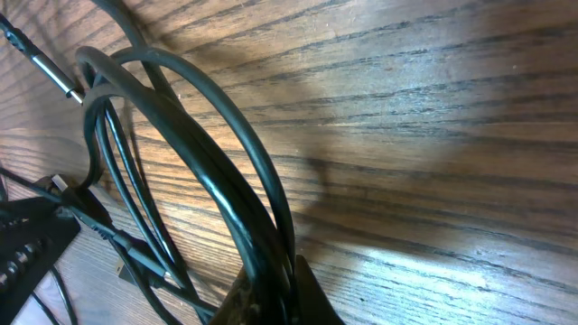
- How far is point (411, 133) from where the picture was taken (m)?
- 0.077 metres
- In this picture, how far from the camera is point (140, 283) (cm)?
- 17.4 centimetres
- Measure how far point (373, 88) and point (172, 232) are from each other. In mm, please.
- 126 millimetres
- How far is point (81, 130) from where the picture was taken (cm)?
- 16.5 centimetres
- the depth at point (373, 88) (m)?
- 0.078 metres
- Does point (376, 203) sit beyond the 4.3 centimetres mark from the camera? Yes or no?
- yes
